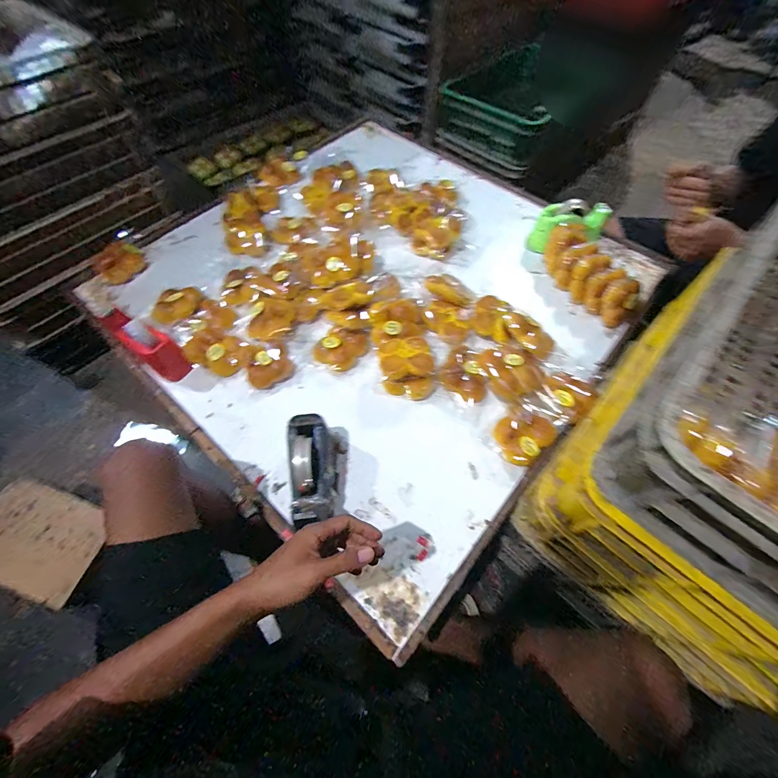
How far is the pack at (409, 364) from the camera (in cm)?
76.1
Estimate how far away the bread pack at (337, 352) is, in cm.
80.4
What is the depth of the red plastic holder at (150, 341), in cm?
80.1
